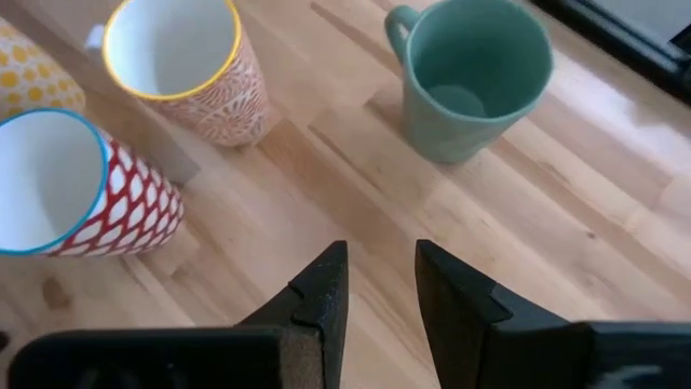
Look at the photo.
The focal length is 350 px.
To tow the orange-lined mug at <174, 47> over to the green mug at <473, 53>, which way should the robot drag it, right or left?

Right

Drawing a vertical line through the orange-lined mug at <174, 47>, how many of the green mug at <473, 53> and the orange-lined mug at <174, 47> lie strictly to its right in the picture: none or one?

One

